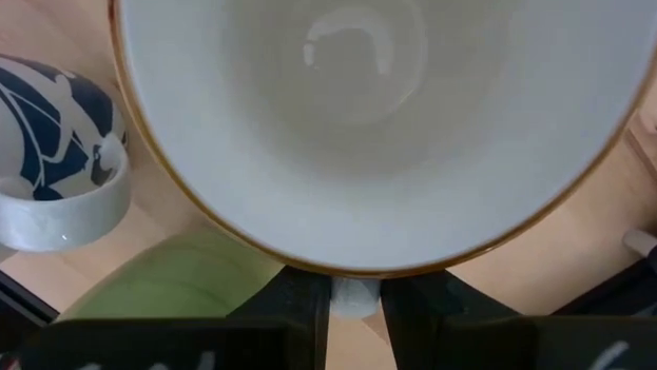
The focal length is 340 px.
Comparing pixel (416,319) with pixel (60,15), the nearer to the camera is pixel (416,319).
The range from the camera to pixel (425,317) is 2.7 inches.
Of the pair pixel (635,75) and pixel (494,130), the one farther out is pixel (494,130).
Measured from the camera, the farther of pixel (555,157) and pixel (301,55) is pixel (301,55).
